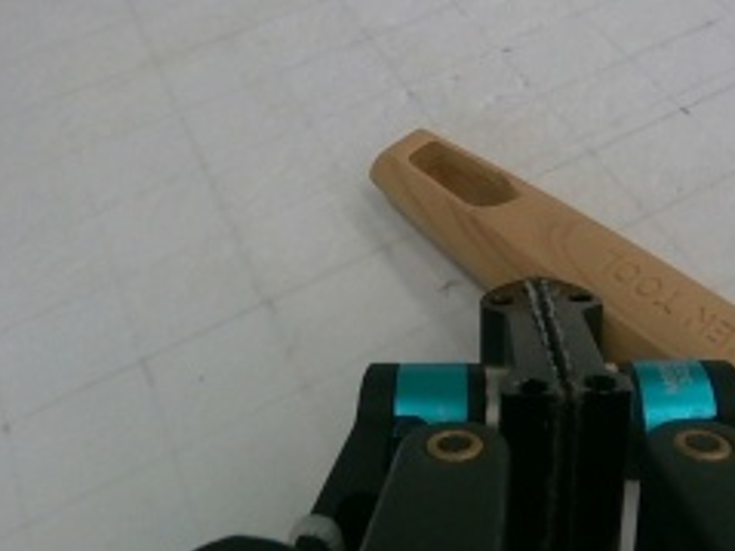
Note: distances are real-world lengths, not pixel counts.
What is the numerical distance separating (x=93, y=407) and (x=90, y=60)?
0.094m

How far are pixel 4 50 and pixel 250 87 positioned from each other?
68mm

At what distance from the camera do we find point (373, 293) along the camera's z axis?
0.404 ft

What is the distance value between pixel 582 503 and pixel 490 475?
0.055 feet

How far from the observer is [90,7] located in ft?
0.620

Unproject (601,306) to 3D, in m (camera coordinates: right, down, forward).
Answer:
(0.032, 0.004, 0.088)

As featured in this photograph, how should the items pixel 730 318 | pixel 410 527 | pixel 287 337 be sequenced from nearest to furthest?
1. pixel 410 527
2. pixel 730 318
3. pixel 287 337

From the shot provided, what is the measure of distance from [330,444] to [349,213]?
0.155 ft

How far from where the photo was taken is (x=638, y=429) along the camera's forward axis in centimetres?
7.2

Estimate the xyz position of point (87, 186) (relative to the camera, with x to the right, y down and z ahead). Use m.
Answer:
(-0.058, -0.018, 0.152)

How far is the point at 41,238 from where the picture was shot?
146mm

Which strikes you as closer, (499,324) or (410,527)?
(410,527)

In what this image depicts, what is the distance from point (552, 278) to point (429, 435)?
37 mm

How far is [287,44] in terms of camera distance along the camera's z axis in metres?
0.167

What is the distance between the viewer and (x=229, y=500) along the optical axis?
107 millimetres

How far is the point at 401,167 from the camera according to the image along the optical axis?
0.394 ft

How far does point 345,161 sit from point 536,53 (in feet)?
0.168

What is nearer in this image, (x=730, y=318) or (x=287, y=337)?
(x=730, y=318)

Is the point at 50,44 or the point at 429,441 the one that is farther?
the point at 50,44

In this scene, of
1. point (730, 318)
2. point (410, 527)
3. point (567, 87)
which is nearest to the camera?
point (410, 527)

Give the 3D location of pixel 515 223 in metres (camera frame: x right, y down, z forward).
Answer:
(0.023, -0.008, 0.101)

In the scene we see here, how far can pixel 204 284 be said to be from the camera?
13.1 cm

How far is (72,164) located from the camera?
6.16 inches
